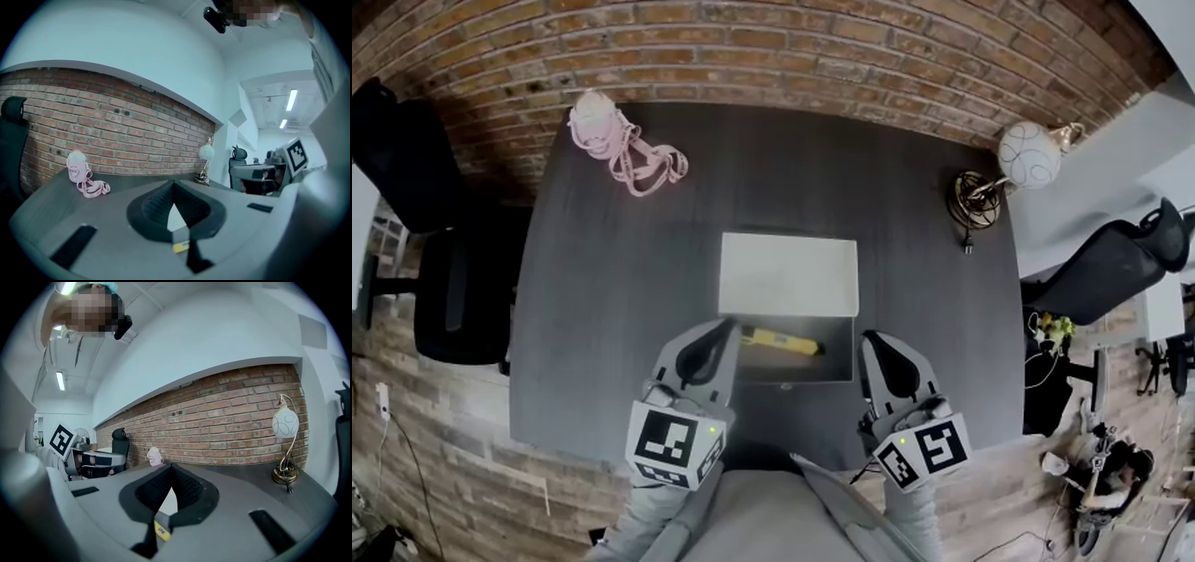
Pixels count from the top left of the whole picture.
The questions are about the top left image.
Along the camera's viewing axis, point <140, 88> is 54.5cm out.
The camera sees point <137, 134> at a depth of 56.6cm.
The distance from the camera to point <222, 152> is 93.8cm.
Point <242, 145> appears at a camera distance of 200.0cm.
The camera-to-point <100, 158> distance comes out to 43.4cm.
